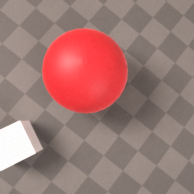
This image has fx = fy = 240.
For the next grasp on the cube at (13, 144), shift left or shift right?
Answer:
left
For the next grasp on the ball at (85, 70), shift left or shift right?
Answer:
left
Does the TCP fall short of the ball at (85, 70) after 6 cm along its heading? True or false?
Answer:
true
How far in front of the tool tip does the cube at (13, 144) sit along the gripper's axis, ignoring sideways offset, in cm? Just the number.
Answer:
8.3
